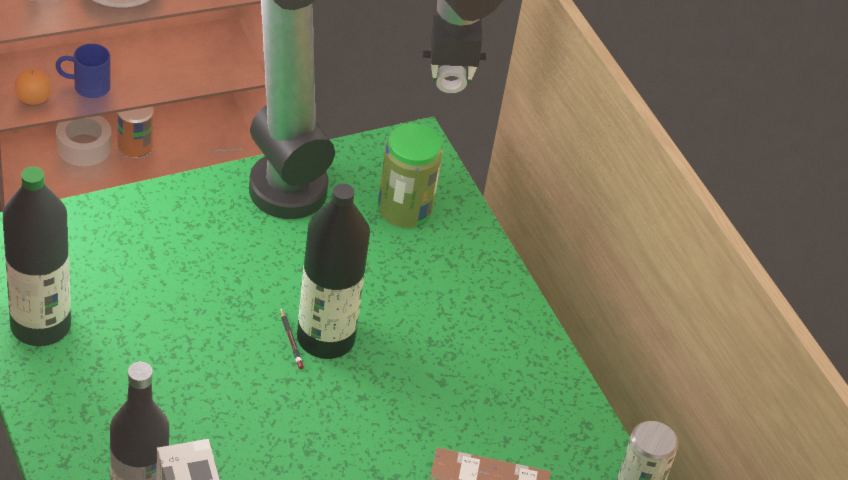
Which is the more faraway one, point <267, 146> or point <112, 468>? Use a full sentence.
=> Comparing point <112, 468> and point <267, 146>, the more distant object is point <267, 146>.
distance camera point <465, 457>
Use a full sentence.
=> Seen from the camera, point <465, 457> lies at a depth of 2.65 m.
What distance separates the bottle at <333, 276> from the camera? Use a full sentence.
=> The image puts the bottle at <333, 276> at a depth of 2.62 m.
